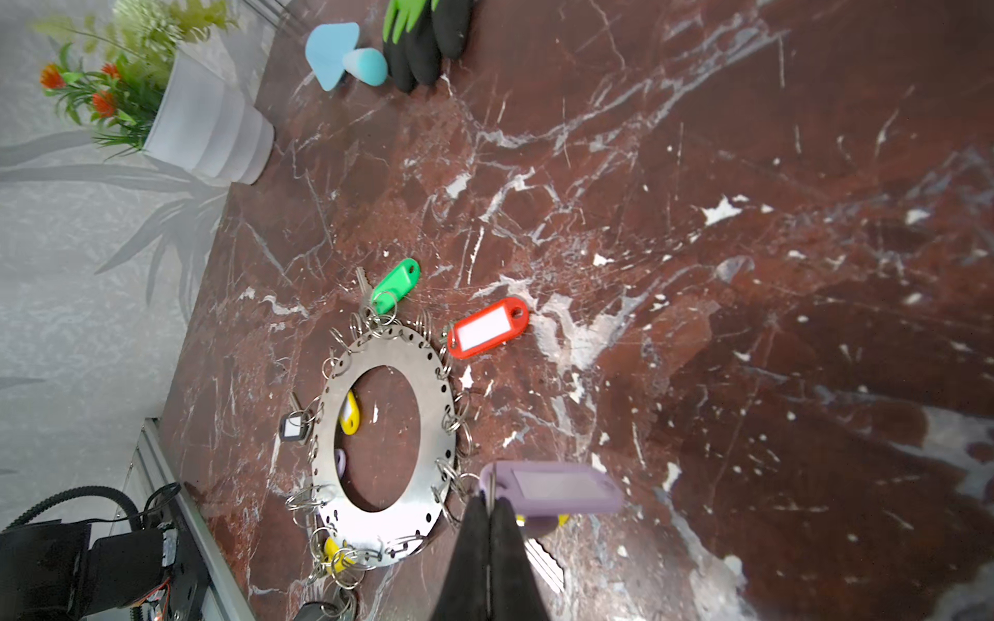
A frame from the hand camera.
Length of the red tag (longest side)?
0.048m.

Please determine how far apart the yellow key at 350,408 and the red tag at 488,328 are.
0.135m.

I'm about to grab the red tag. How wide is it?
0.020m.

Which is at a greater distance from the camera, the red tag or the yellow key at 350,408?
The yellow key.

